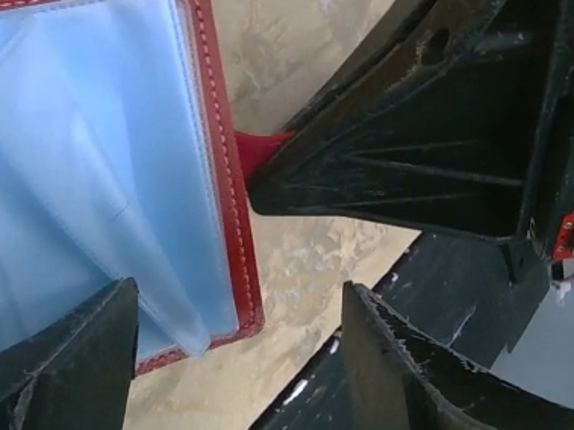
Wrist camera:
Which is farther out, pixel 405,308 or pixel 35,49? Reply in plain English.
Comparing pixel 35,49 and pixel 405,308, the more distant object is pixel 405,308.
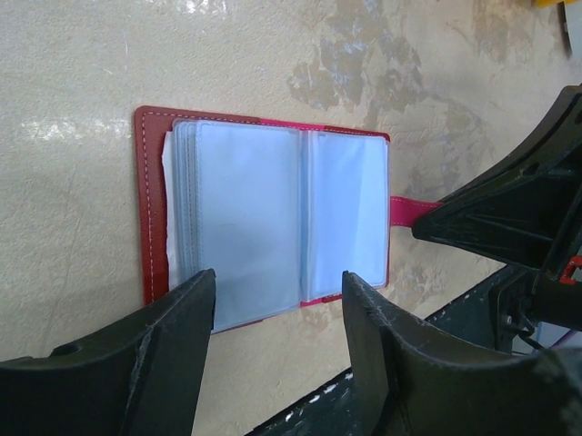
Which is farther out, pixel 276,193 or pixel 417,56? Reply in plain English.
Comparing pixel 417,56 and pixel 276,193, the more distant object is pixel 417,56.
